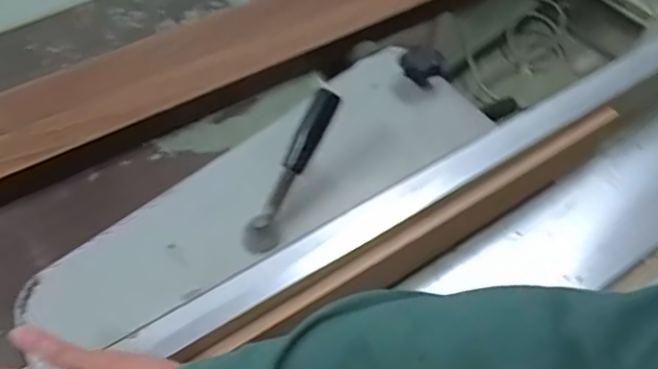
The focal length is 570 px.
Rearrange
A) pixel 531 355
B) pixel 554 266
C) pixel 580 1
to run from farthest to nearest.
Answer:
pixel 580 1, pixel 554 266, pixel 531 355

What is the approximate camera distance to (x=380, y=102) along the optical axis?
1.982ft

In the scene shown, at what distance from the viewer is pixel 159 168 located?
62.8 centimetres

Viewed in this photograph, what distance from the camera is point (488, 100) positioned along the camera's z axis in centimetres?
185.4

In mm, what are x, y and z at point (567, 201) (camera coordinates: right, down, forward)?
(249, 18, 590)

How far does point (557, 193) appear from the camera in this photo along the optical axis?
23.63 inches

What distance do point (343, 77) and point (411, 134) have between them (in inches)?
3.82

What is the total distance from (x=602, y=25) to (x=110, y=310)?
199.3 cm

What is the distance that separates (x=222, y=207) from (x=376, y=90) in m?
0.210

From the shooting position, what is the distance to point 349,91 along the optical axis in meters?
0.600

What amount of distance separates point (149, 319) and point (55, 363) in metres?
0.088

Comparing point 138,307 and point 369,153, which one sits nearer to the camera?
point 138,307

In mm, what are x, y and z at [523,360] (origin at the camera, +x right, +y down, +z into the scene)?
(78, 71, 226)

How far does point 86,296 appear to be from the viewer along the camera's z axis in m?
0.473

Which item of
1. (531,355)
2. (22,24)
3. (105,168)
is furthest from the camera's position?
(22,24)

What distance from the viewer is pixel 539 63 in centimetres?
193.9

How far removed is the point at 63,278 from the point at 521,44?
5.879 ft

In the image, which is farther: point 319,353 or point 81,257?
point 81,257

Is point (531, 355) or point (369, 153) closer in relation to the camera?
point (531, 355)

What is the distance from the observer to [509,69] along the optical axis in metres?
1.912

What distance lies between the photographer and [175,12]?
0.781 m

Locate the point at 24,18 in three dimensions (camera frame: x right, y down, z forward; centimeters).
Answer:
(-41.7, -22.8, 77.6)

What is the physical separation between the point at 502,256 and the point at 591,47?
1.703m
